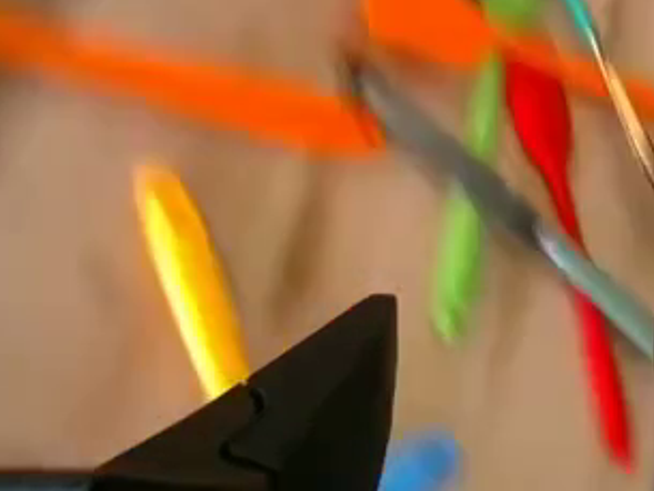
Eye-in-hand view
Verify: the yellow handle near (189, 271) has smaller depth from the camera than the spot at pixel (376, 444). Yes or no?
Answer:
no
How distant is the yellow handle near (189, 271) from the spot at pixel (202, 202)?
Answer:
1.0 inches
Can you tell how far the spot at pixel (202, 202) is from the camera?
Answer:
9.2 inches
